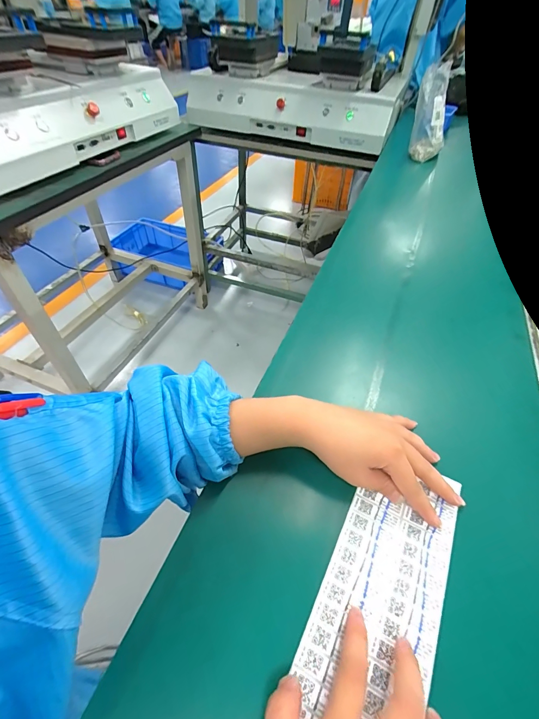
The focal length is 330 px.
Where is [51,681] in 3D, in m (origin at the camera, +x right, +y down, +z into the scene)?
(-0.125, 0.184, 0.186)

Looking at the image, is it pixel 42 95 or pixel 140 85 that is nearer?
pixel 42 95

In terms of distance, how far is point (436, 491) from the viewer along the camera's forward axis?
282mm

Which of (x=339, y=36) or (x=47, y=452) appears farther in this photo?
(x=339, y=36)

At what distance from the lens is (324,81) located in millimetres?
976

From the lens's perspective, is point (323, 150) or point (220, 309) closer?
point (323, 150)

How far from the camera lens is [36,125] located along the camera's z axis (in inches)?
25.81

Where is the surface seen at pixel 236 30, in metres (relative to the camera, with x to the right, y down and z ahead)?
(-0.110, -1.084, 1.072)

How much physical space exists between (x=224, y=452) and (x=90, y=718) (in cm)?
17.4

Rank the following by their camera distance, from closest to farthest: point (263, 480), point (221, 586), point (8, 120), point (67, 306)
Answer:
1. point (221, 586)
2. point (263, 480)
3. point (8, 120)
4. point (67, 306)

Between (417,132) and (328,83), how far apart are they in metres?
0.314

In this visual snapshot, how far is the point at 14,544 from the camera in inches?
6.88

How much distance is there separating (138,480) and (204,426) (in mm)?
72

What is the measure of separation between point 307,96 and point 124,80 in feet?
1.791

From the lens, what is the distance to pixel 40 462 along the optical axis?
0.202 meters

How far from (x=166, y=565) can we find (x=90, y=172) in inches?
34.46

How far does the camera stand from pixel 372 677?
0.693ft

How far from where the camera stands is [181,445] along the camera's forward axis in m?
0.264

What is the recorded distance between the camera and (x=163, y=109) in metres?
0.936

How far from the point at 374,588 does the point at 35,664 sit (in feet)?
0.717

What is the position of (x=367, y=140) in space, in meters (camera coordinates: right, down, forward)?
(0.291, -0.647, 0.964)

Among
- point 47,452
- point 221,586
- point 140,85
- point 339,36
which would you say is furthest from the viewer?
point 339,36

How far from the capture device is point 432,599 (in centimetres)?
23.8
